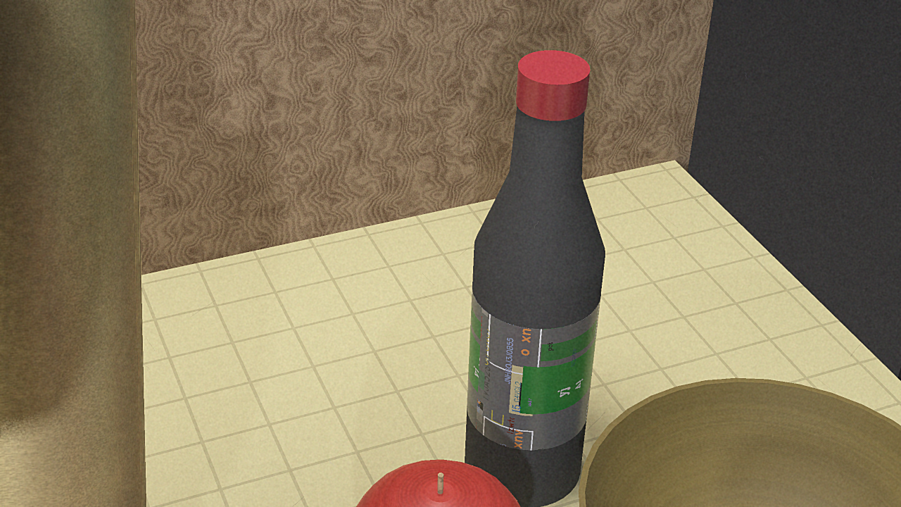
Relative to the camera, the bottle seen at [536, 294] sits at a depth of 59.8 cm.
Between the bottle seen at [536, 294] and point [545, 69], the distance is 10.1 cm.
Between point [733, 395] and point [545, 69], the one lying at greater depth is point [733, 395].
A string stretched from point [523, 474] to point [116, 1] would measure 38.6 cm.
Of point [752, 401] and point [458, 221], the camera is closer to point [752, 401].
Along the depth axis, point [865, 505] lies beyond point [116, 1] by 32.2 cm.
The distance from the camera to point [523, 474] is 66.3 cm.
